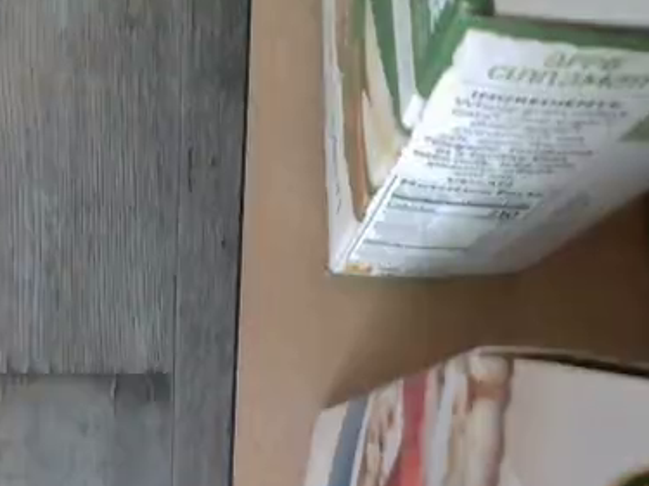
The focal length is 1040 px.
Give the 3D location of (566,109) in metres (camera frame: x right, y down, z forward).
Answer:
(0.041, -0.022, 0.178)

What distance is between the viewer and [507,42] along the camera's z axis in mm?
153

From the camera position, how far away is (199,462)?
404mm

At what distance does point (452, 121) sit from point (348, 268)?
148mm

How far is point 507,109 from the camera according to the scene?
7.02 inches

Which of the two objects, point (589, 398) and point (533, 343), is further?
point (533, 343)

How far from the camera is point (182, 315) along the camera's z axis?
0.416 metres

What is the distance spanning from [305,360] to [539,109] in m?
0.176

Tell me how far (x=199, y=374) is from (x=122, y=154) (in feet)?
0.313

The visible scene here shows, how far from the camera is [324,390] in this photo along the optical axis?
336mm

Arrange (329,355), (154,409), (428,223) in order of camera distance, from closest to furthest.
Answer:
(428,223) → (329,355) → (154,409)

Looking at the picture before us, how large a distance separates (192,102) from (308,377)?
0.151 meters

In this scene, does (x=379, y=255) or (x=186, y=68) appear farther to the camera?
(x=186, y=68)

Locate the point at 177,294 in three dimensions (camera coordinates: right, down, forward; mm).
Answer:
(-59, 21, 418)

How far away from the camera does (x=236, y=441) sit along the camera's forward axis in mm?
333

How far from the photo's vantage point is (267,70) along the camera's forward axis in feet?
1.175

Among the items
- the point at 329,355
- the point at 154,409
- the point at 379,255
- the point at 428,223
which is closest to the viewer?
the point at 428,223

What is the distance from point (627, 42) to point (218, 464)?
29.0 centimetres

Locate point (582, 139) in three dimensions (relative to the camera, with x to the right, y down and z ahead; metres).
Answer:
(0.047, -0.019, 0.192)

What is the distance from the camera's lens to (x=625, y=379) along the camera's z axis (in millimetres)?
137

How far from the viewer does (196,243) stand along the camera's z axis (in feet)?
1.390

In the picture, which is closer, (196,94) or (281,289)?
(281,289)

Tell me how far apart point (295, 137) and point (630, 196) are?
13.8cm
